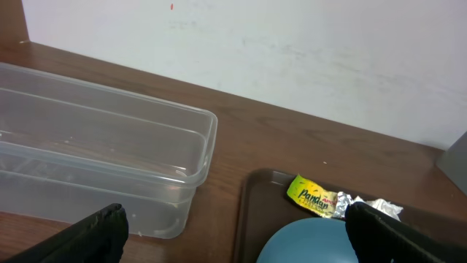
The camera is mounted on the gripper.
Prompt: Give the position of the crumpled wrapper in the camera frame (x forward, y left, z up), in cm.
Response: (32.9, -11.4, -9.1)

